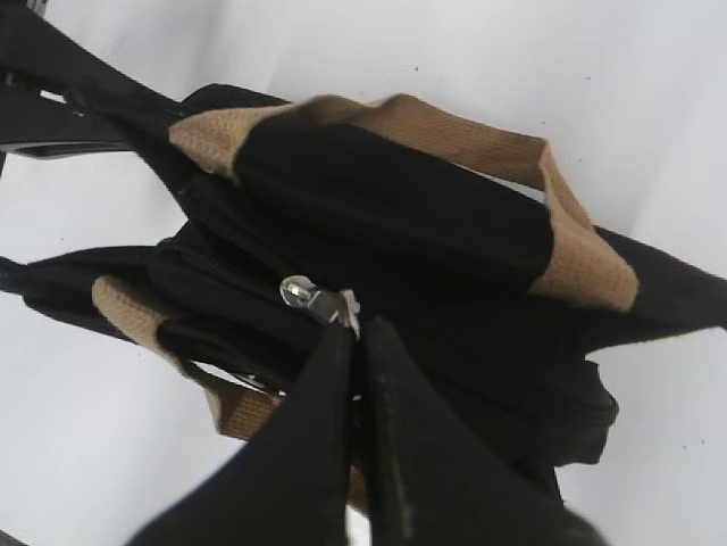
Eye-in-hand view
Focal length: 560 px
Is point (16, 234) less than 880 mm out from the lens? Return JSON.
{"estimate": true}
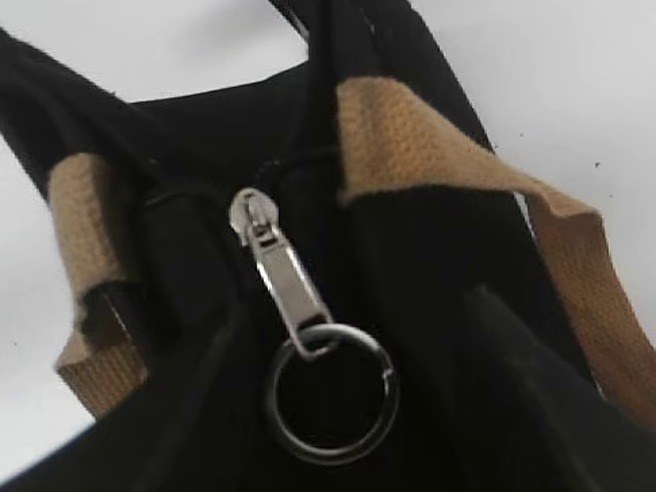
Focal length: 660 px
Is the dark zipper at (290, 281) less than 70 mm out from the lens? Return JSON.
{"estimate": false}
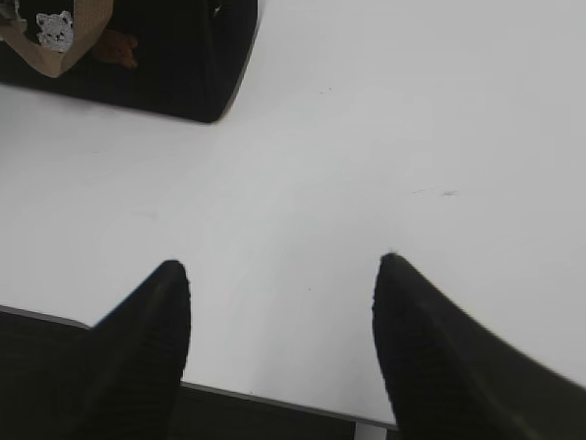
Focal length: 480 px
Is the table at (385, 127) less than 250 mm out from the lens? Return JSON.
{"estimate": false}
